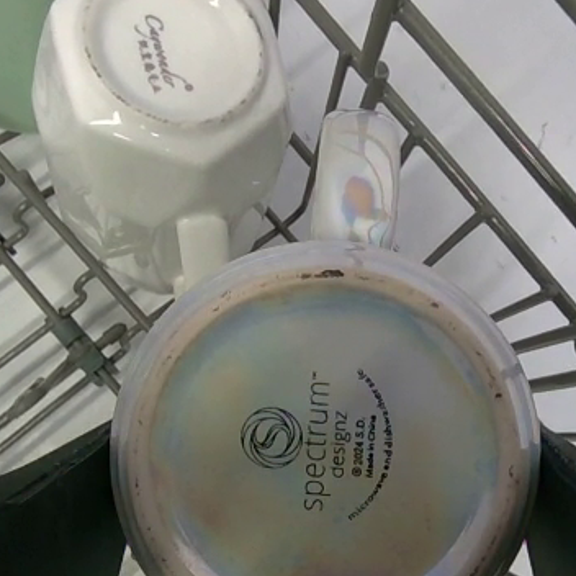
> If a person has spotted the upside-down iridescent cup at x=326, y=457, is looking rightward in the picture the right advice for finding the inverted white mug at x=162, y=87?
No.
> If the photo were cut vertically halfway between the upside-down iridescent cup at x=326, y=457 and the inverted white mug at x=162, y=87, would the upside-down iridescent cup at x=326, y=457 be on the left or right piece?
Right.
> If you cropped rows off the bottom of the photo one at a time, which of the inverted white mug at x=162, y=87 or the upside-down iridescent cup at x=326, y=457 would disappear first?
The upside-down iridescent cup.
